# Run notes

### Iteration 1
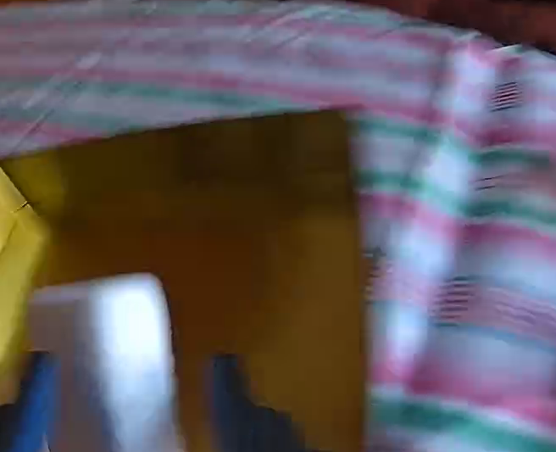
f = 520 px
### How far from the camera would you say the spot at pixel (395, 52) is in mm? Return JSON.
{"result_mm": 411}

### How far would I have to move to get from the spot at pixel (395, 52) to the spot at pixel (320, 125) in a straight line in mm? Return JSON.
{"result_mm": 153}

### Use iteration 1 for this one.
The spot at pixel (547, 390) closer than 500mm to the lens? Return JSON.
{"result": true}


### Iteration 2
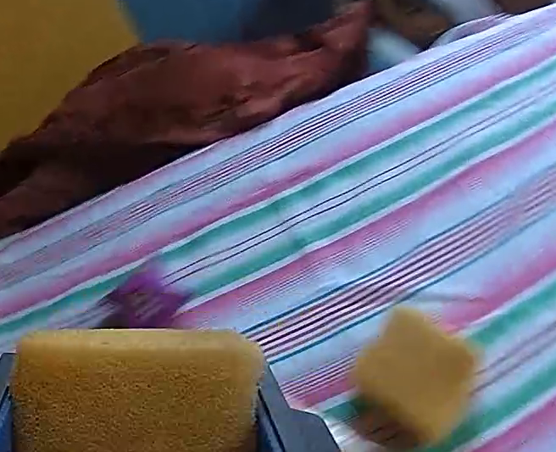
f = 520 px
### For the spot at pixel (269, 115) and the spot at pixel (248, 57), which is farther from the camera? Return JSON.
{"result": "spot at pixel (248, 57)"}

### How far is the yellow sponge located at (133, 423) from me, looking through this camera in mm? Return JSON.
{"result_mm": 91}


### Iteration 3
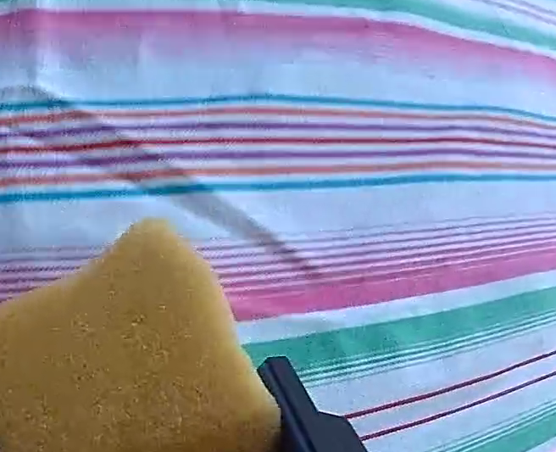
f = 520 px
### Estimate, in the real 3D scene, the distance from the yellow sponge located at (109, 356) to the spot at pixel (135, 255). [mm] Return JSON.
{"result_mm": 21}

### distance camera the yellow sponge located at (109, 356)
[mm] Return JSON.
{"result_mm": 93}


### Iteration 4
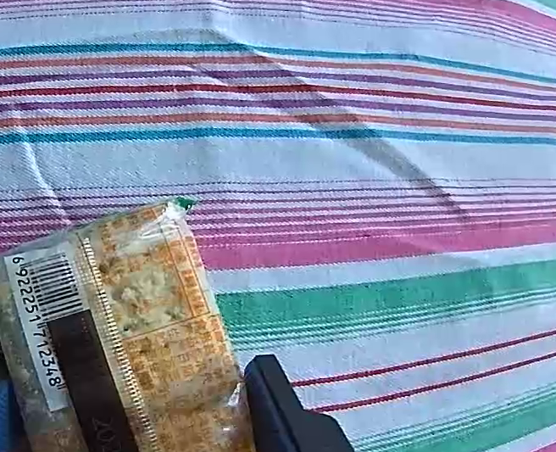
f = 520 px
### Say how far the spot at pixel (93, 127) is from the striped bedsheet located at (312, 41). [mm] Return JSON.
{"result_mm": 81}

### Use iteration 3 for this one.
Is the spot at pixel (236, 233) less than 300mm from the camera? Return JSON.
{"result": true}

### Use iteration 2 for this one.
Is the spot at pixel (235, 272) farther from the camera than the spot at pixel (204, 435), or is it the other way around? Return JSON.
{"result": "spot at pixel (235, 272)"}

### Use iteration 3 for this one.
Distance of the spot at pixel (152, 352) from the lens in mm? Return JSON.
{"result_mm": 95}

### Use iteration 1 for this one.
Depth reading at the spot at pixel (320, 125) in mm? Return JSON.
{"result_mm": 308}

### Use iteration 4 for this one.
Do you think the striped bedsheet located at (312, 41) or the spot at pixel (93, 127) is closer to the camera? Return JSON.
{"result": "spot at pixel (93, 127)"}

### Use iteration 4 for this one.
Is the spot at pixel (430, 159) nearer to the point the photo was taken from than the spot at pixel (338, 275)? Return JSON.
{"result": false}

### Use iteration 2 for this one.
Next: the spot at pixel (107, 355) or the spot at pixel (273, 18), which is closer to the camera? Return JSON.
{"result": "spot at pixel (107, 355)"}

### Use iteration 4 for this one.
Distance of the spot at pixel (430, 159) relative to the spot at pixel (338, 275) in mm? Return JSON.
{"result_mm": 56}

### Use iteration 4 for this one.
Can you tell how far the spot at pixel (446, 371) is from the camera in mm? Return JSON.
{"result_mm": 150}

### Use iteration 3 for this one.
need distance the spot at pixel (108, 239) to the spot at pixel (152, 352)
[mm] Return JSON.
{"result_mm": 53}

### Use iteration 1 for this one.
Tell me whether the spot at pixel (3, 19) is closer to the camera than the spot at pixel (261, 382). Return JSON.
{"result": false}

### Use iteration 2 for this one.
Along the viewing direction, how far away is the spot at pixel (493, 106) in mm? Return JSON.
{"result_mm": 435}

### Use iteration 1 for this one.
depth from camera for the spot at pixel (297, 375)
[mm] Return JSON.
{"result_mm": 263}

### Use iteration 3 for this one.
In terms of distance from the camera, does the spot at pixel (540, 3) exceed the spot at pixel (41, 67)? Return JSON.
{"result": true}

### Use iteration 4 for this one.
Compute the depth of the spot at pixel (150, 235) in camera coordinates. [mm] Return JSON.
{"result_mm": 114}

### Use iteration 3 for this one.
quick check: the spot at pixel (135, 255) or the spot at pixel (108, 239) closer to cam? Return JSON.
{"result": "spot at pixel (135, 255)"}

